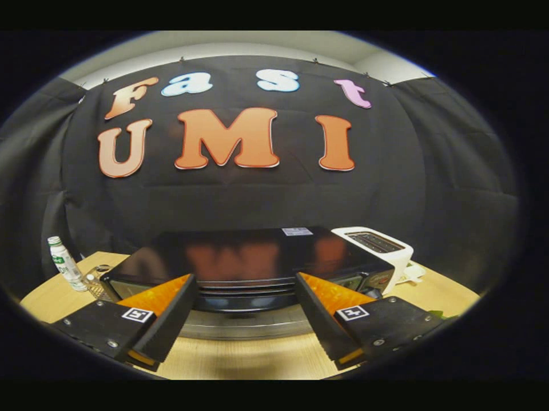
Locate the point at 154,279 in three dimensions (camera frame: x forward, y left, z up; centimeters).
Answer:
(15.8, 12.8, -9.3)

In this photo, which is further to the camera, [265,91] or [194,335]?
[265,91]

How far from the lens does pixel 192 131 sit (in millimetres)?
624

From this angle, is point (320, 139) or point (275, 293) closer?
point (275, 293)

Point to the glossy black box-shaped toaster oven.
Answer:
(250, 260)

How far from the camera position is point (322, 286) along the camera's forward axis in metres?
0.126

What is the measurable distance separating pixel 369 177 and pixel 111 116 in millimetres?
1274

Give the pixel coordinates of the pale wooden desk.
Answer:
[242,357]

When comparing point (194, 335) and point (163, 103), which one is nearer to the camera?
point (194, 335)

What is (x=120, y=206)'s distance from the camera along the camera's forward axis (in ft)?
2.012

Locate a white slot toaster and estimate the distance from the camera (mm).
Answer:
[379,246], 389 mm

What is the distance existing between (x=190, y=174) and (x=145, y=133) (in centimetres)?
31.0

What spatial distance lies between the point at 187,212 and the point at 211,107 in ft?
1.628

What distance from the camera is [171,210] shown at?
654 millimetres

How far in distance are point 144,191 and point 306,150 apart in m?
0.681

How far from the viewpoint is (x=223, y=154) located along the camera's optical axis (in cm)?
65.7

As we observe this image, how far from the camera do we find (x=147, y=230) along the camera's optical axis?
0.648 meters

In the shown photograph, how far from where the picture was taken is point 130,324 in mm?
49

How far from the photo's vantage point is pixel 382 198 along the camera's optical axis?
2.635ft

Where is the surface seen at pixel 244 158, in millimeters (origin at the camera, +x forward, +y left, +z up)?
(672, 107, 203)
